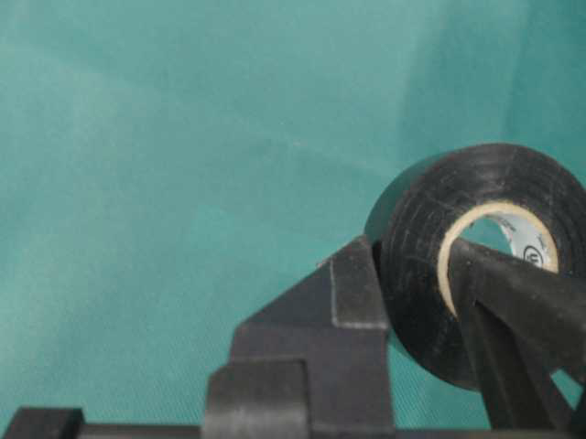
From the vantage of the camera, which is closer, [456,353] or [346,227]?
[456,353]

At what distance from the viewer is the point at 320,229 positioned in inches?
9.46

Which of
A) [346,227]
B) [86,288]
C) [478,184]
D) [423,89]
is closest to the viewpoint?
[478,184]

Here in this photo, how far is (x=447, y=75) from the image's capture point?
271 mm

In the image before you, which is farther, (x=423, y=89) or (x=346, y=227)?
(x=423, y=89)

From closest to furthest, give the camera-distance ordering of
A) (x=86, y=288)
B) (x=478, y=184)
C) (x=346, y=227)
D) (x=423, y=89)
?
(x=478, y=184)
(x=86, y=288)
(x=346, y=227)
(x=423, y=89)

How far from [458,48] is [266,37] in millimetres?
90

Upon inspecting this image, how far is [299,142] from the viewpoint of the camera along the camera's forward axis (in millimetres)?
250

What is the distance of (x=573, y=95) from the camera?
0.280 metres

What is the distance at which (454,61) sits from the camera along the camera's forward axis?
0.274 meters

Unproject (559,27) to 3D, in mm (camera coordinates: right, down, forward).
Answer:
(132, -98, 290)

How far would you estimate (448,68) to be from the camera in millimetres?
272

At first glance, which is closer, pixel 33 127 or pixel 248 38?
pixel 33 127

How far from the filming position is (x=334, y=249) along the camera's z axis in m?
0.239

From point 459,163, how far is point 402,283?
0.110ft

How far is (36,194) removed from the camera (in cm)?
22.5

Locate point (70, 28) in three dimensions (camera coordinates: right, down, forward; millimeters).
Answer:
(-90, -83, 246)

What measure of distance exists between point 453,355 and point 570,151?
16.1 centimetres

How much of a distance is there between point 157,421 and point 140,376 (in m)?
0.017

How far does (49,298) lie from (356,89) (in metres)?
0.152

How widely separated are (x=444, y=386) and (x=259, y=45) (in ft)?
0.530

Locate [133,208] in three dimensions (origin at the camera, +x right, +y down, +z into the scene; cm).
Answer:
(-6.0, -0.8, 23.0)

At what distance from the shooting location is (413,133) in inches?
10.23
